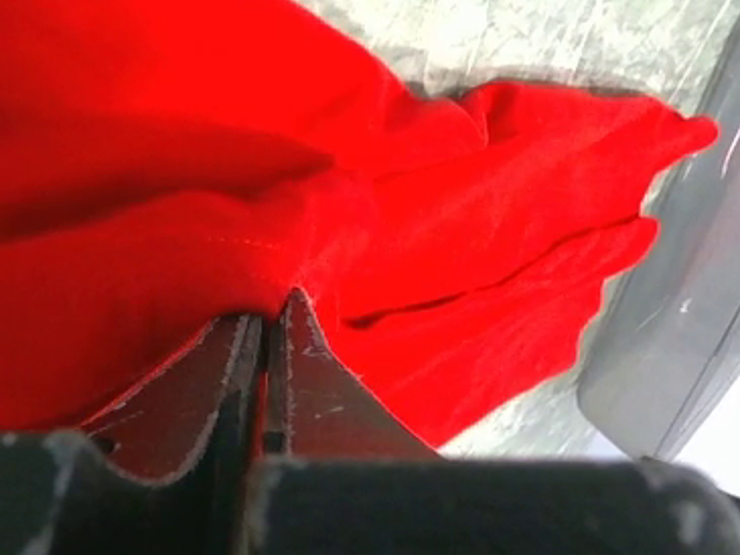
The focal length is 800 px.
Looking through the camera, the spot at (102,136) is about 15.5 cm away.
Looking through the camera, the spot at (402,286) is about 30.2 cm away.
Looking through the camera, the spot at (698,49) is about 50.9 cm away.
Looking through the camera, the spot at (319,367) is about 10.3 cm away.
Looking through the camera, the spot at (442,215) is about 28.2 cm away.
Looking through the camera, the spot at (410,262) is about 29.3 cm away.
